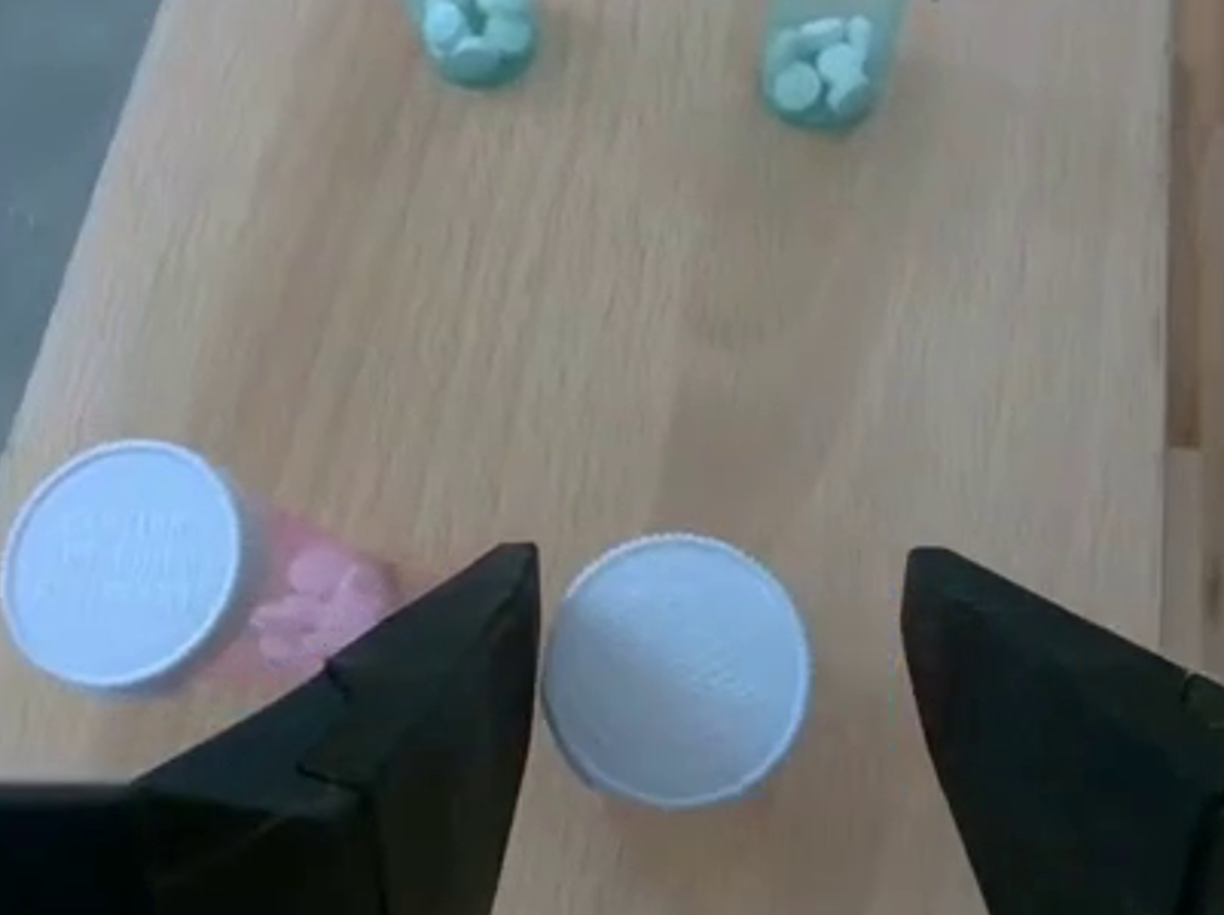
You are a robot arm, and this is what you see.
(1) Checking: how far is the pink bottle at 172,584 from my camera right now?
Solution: 100 mm.
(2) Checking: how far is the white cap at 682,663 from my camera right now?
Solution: 97 mm.
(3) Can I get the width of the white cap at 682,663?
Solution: 26 mm.
